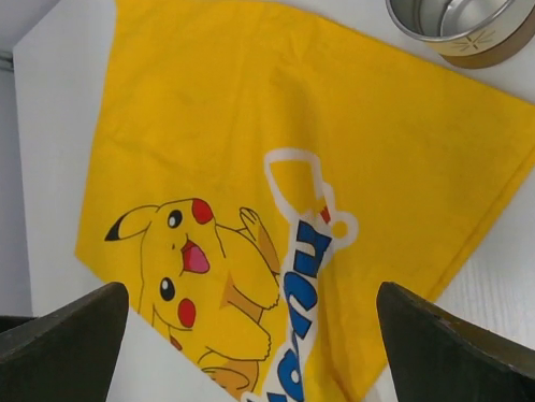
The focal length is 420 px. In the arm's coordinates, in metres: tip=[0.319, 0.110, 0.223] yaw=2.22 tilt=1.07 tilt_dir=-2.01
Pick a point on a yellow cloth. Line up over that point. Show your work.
Yellow cloth: at (279, 155)
Where the gripper would land: (437, 261)
Offset right in the image: about -0.132 m
Offset up in the image: about 0.090 m
Image right, in the arm's axes = (cos(yaw), sin(yaw)) = (cos(2.22), sin(2.22)) = (-0.605, 0.797)
Image up, in the arm's axes = (-sin(yaw), cos(yaw)) = (-0.797, -0.605)
Move = offset right * image right + offset up * image up = -0.132 * (-0.605, 0.797) + 0.090 * (-0.797, -0.605) = (0.008, -0.160) m
Goal = tip + move = (0.319, 0.110) + (0.008, -0.160) = (0.327, -0.050) m
Distance to move = sqrt(0.008^2 + (-0.160)^2) = 0.160 m
Already lined up (within 0.02 m)? 0.160 >= 0.02, so no
